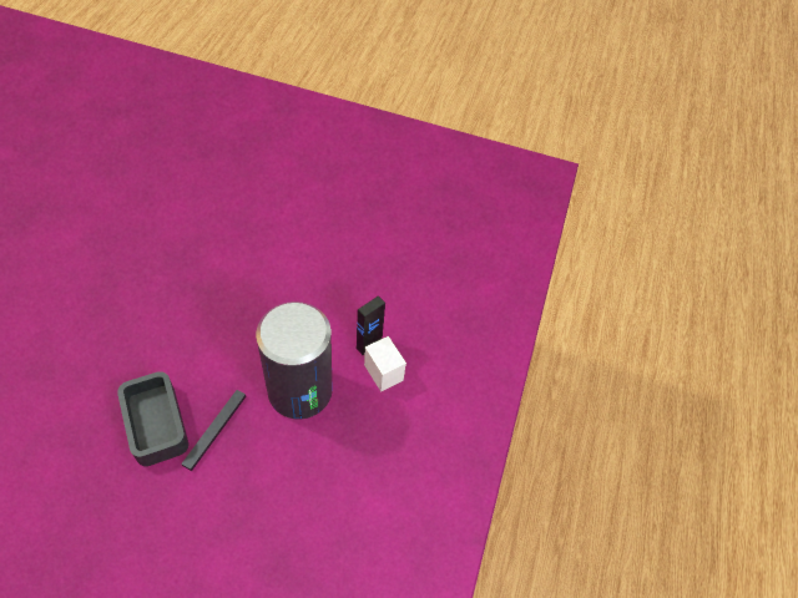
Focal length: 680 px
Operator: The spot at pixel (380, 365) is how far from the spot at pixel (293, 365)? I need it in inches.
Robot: Around 4.7 in.
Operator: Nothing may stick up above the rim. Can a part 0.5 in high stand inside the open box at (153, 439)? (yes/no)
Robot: Yes.
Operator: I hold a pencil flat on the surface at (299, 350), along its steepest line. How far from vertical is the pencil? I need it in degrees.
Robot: Around 89 degrees.
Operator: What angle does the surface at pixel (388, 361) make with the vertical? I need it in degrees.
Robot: Around 89 degrees.
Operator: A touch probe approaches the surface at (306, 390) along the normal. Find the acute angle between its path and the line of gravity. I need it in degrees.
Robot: Around 90 degrees.
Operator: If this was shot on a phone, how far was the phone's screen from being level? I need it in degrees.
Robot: Around 34 degrees.
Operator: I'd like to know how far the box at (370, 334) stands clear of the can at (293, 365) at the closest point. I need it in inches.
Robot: Around 1.7 in.
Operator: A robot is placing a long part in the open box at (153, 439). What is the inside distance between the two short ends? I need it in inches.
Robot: Around 2.8 in.
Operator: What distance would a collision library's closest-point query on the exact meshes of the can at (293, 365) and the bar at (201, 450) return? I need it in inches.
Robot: Around 0.9 in.
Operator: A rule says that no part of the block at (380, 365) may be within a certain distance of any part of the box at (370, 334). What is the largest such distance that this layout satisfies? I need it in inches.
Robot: Around 0.4 in.
